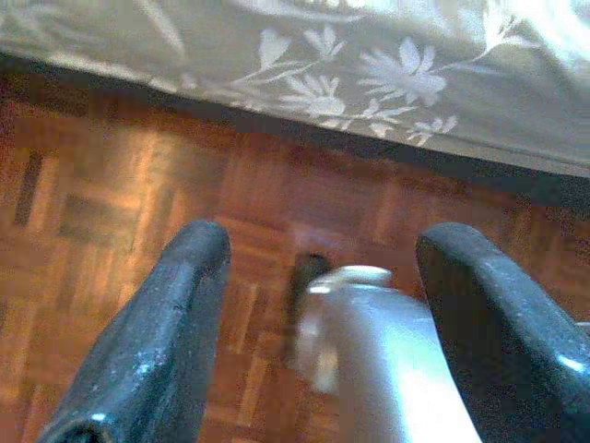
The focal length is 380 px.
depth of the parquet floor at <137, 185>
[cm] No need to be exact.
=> 63 cm
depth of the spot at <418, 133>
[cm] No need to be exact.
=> 43 cm
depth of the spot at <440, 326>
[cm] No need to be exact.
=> 9 cm
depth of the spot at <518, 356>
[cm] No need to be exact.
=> 6 cm
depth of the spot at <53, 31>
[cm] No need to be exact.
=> 38 cm
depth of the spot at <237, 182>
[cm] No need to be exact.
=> 64 cm
